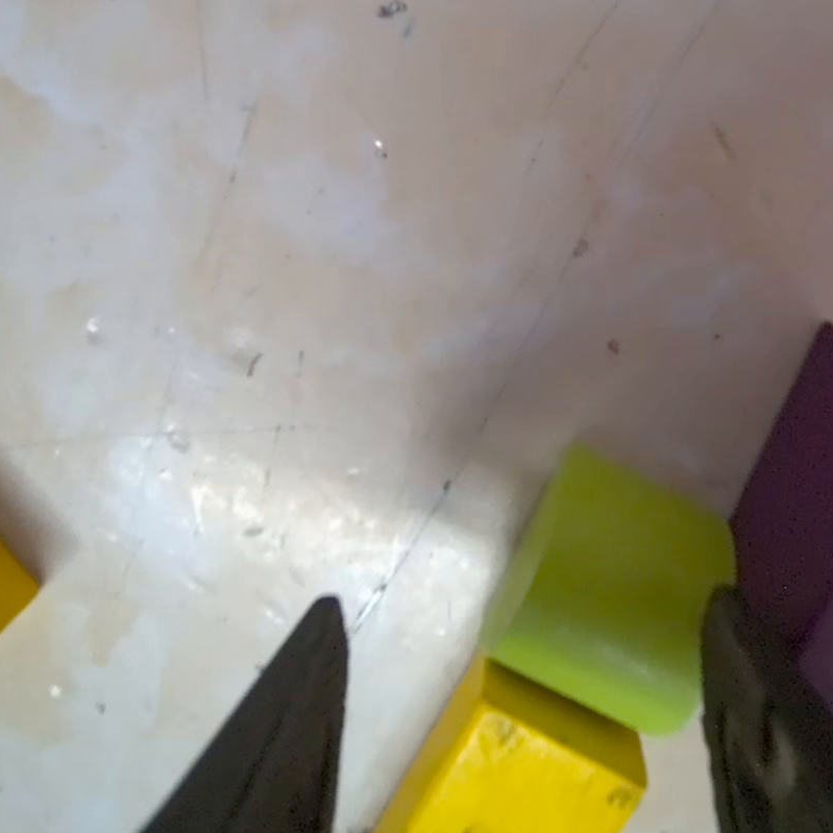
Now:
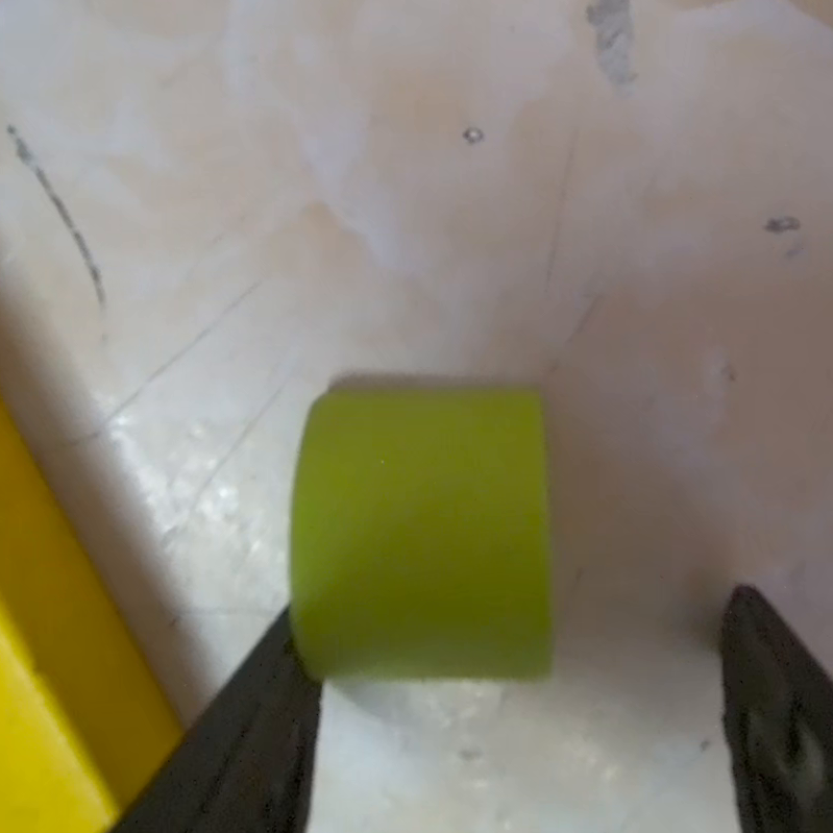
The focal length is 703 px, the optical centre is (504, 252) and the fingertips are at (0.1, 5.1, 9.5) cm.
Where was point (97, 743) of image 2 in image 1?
out of view
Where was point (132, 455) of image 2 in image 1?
out of view
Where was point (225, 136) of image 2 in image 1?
out of view
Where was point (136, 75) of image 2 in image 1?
out of view
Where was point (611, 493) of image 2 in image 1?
[310, 279]
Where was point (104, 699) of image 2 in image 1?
out of view
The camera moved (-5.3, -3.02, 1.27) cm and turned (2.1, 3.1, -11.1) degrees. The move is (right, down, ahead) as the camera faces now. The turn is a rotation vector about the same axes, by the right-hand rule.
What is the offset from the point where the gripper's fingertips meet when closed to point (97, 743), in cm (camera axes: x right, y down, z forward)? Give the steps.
In image 1: out of view, so can't triangulate
Depth ≈ 9.0 cm
Right of the camera ≈ -5.2 cm
Down from the camera ≈ 5.9 cm
From the fingertips = (right, down, depth) − fingertips = (-5.2, 5.9, 9.0) − (0.1, 5.1, 9.5) = (-5.3, 0.8, -0.5) cm
Would closing now pinch that exact spot? no
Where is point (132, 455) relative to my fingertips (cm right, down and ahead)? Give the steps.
In image 1: out of view, so can't triangulate
Depth ≈ 9.7 cm
Right of the camera ≈ -5.1 cm
Down from the camera ≈ 2.6 cm
From the fingertips = (right, down, depth) − fingertips = (-5.1, 2.6, 9.7) − (0.1, 5.1, 9.5) = (-5.2, -2.5, 0.2) cm
Would closing now pinch that exact spot? no
